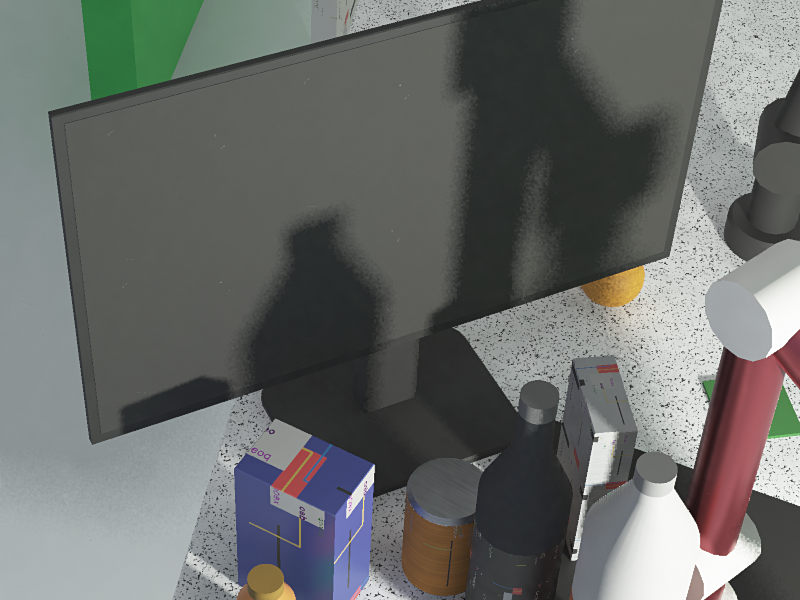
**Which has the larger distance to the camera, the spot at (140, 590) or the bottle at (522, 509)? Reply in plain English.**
the spot at (140, 590)

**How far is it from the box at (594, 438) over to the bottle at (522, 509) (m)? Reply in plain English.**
Roughly 0.12 m.

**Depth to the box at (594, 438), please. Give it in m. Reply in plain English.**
Estimated at 1.48 m.

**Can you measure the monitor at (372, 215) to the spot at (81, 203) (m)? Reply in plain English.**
Around 0.27 m, point to point.

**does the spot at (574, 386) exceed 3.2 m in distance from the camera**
Nope

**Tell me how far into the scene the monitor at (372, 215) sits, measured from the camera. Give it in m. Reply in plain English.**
That's 1.50 m.

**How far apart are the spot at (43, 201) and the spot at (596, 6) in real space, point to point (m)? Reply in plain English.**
They're about 1.88 m apart.

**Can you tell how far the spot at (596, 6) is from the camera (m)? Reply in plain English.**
1.45 m.

